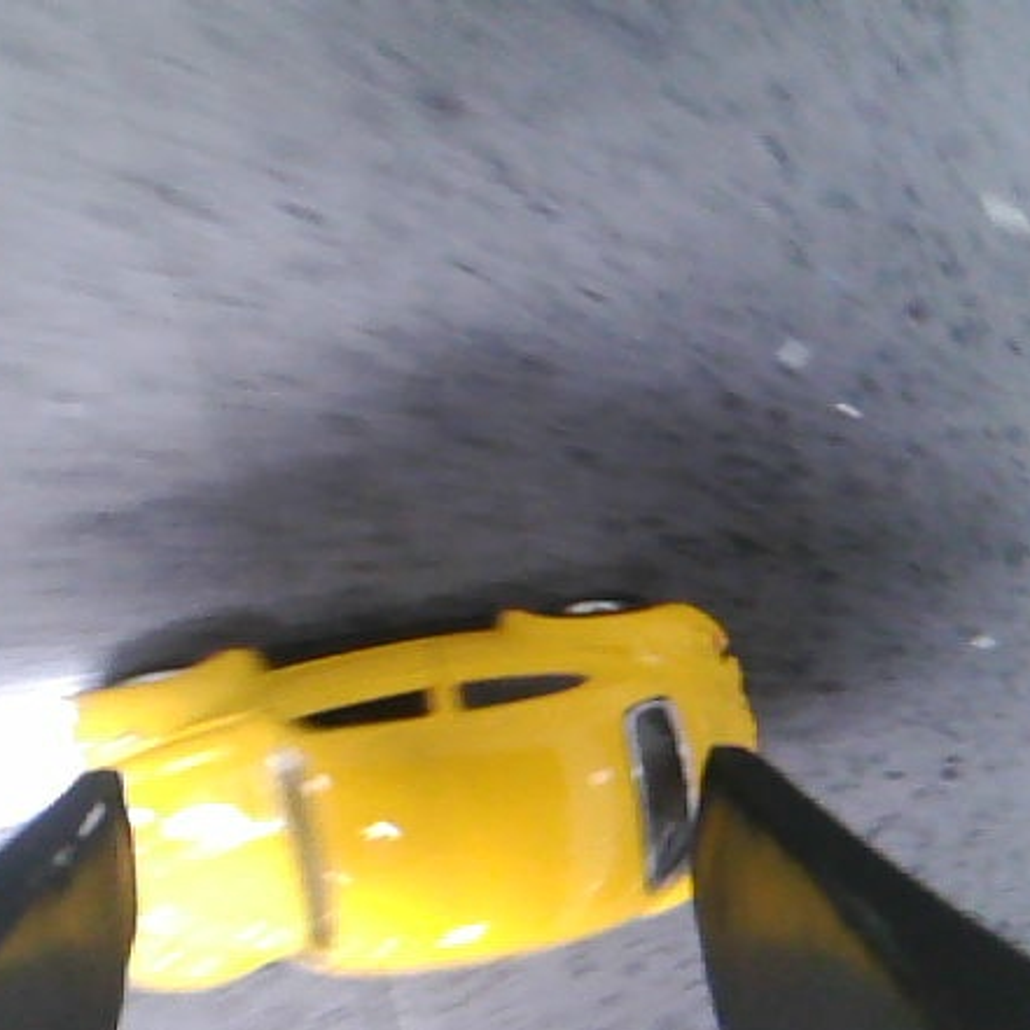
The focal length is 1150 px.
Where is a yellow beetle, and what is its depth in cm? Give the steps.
Pixel: (470, 795)
Opposite edges: (403, 642), (449, 966)
Span in the image = √((449 − 403)² + (966 − 642)²) = 327 px
Actual span ≈ 4.2 cm
Depth = focal length × actual span ÷ span in the image = 1150 × 4.2 ÷ 327 = 14.8 cm
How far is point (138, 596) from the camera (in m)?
0.185
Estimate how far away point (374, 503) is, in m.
0.184
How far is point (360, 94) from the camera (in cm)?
17.5
